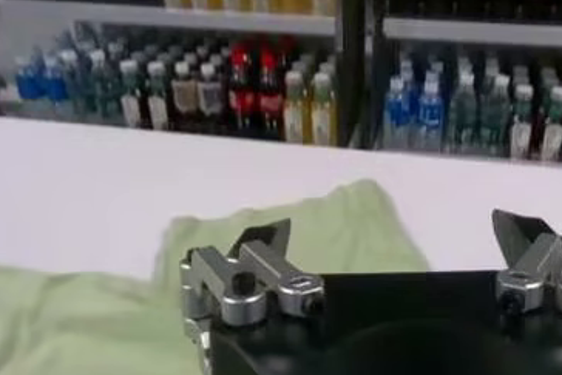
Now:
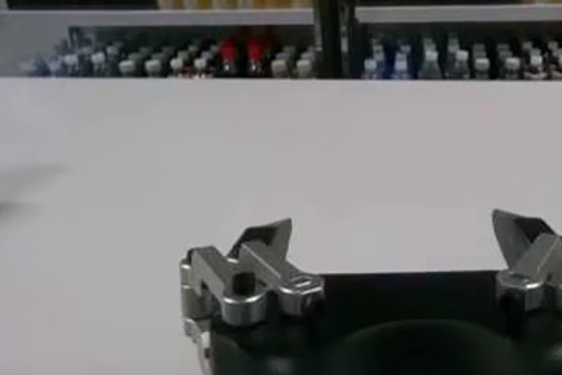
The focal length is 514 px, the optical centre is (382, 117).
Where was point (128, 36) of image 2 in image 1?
[134, 31]
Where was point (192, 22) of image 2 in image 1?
[200, 24]
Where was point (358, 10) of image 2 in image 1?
[387, 22]
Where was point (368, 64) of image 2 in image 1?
[394, 82]
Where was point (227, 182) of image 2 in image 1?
[169, 345]
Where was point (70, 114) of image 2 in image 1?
out of view
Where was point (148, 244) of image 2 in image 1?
out of view
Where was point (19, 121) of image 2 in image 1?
out of view
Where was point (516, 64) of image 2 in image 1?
out of view
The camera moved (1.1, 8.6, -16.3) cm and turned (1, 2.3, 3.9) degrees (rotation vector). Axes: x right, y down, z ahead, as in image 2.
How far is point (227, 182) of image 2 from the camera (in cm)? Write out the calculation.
In image 1: (169, 345)
Lens distortion: small
Without the rotation = (169, 345) rotated by (-1, -2.3, -3.9) degrees = (159, 375)
Disparity in y = 375 - 182 = 193 px
Pixels from centre = 375 - 117 = 258 px
Depth = (focal length × move down - pixels from centre × move ahead) / disparity = (514 × 8.6 - 258 × (-16.3)) / 193 = (4420.4 - (-4205.4)) / 193 = 8625.8 / 193 = 44.7 cm
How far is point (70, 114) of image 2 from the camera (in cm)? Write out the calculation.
In image 1: out of view, so can't triangulate
Estimated depth ≈ 57.2 cm
